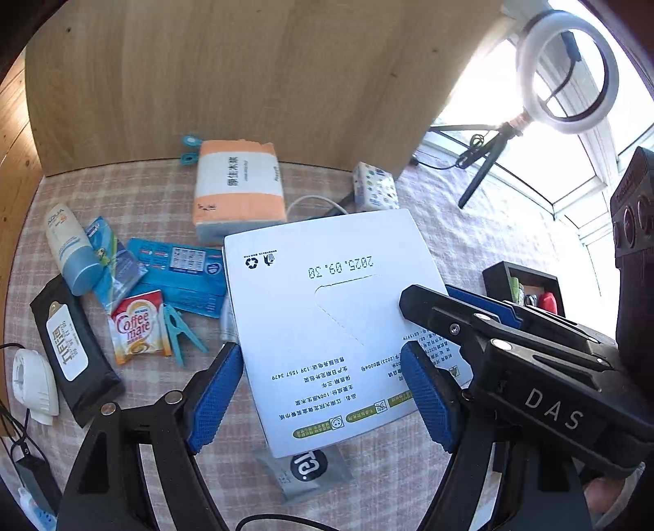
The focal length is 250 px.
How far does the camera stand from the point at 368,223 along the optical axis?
0.132m

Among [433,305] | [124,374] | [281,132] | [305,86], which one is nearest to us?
[433,305]

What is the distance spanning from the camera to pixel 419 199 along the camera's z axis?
322 mm

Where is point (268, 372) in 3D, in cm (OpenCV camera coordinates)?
(-2.4, 4.2, 10.2)

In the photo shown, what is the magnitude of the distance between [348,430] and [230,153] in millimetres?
227

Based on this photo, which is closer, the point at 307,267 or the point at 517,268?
the point at 307,267

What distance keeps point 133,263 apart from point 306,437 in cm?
19.0

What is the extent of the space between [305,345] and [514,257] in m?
0.473

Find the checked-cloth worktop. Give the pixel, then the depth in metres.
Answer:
[135,191], 0.188 metres

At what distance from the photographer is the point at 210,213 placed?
0.172 m

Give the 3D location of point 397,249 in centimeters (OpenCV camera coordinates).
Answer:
(3.9, -1.4, 12.9)

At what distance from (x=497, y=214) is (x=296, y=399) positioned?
51.7cm

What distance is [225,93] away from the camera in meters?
0.148

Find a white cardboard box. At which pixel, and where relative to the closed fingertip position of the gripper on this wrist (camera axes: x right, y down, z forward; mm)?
(335,322), offset (6, -14, -18)

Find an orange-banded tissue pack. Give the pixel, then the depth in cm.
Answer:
(239, 186), 18.9 cm

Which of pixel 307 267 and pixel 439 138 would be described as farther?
pixel 439 138

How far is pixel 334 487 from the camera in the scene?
163 mm

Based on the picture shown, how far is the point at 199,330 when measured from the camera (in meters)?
0.176

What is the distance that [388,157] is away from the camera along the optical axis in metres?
0.279

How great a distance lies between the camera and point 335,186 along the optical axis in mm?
272
